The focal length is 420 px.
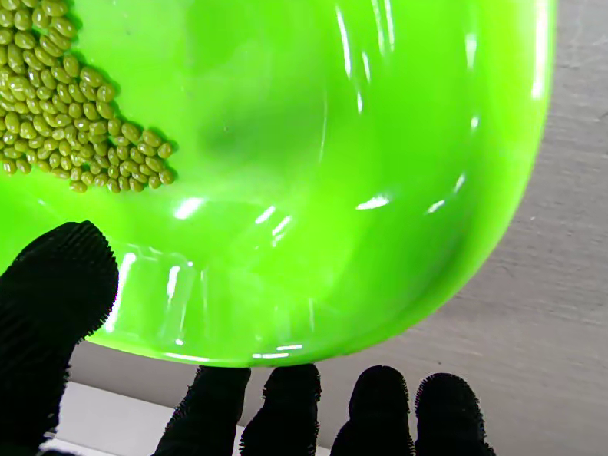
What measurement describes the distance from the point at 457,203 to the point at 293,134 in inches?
2.02

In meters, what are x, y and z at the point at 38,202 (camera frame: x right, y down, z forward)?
(-0.096, -0.009, 0.141)

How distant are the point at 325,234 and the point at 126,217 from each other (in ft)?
0.247

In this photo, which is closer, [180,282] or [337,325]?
[337,325]

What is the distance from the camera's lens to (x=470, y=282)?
171 millimetres

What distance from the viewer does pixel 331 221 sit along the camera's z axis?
0.122m

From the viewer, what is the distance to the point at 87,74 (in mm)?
111

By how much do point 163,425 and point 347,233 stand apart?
361mm

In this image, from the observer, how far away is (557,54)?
0.341 feet

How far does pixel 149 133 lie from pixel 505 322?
0.161 metres

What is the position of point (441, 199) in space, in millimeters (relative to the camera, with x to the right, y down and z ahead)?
(27, -5, 88)

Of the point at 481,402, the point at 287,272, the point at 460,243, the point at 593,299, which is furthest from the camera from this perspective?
the point at 481,402

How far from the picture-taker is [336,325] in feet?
0.388

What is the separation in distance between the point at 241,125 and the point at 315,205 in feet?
0.103

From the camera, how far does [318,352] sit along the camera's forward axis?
121 mm

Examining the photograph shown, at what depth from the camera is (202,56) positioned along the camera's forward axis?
0.350 feet

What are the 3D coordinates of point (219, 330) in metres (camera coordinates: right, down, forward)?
(-0.029, 0.035, 0.139)

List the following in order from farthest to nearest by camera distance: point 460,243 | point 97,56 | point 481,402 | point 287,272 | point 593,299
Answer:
point 481,402 → point 593,299 → point 287,272 → point 97,56 → point 460,243

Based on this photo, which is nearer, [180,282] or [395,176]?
[395,176]

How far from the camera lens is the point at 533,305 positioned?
0.576 ft

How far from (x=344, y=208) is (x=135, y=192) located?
0.074 meters

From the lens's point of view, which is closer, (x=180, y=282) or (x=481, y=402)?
(x=180, y=282)

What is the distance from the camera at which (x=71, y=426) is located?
37.3 centimetres
